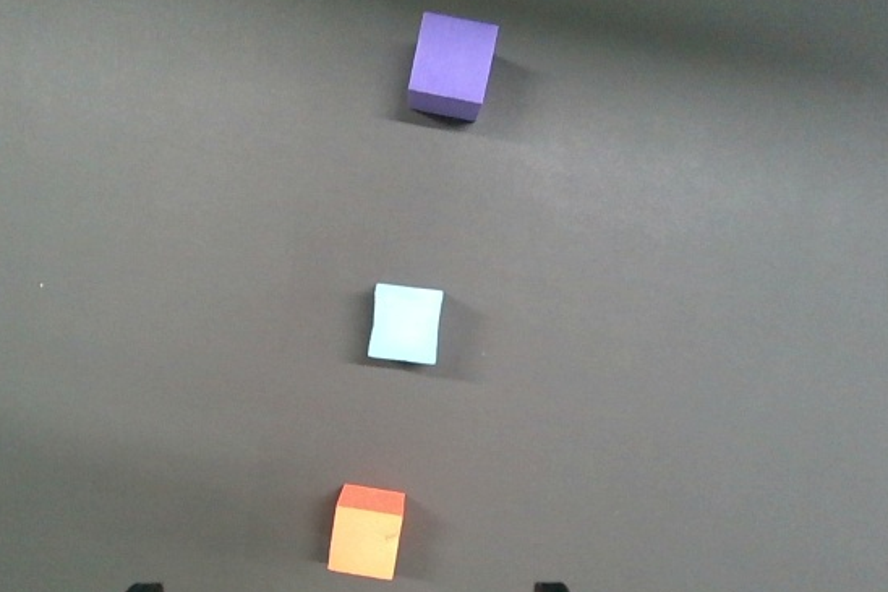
### What distance separates the orange block near (368, 514) from the light blue block near (404, 333)? Tell me briefly.
16.5 centimeters

### I'm about to grab the light blue block near (404, 333). How wide is it? Tell me briefly.
Probably around 5.5 centimeters.

### What does the orange block near (368, 514) measure across? Tell me briefly.
My estimate is 6.0 centimeters.

### I'd like the distance from the camera to the orange block near (368, 514). Tell me briefly.
About 56.1 centimeters from the camera.

